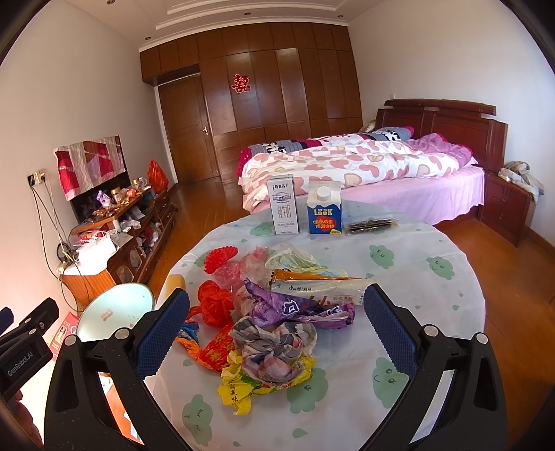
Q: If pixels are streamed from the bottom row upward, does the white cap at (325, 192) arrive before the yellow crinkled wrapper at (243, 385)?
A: No.
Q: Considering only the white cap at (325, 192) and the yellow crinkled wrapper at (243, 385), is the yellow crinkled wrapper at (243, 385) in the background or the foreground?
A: The foreground.
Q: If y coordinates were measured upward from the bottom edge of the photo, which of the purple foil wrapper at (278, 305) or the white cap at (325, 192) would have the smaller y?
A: The purple foil wrapper.
